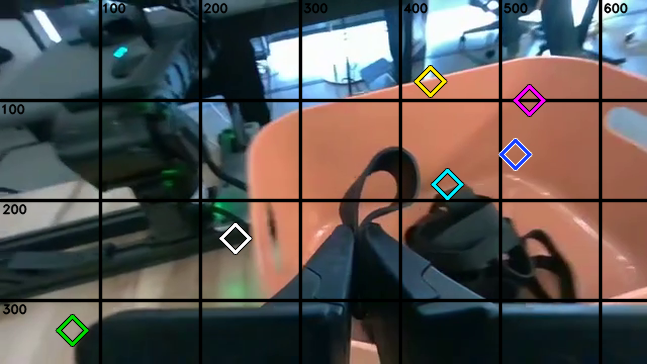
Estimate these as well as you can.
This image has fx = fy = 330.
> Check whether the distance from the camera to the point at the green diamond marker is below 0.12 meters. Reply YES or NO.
NO.
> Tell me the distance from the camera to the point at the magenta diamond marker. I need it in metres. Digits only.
0.282
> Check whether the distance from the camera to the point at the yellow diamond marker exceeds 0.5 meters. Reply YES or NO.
NO.
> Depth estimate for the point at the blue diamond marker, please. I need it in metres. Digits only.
0.312
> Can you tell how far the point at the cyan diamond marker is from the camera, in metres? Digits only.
0.325
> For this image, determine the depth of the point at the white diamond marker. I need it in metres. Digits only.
0.310
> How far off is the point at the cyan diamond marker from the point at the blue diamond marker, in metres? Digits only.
0.068
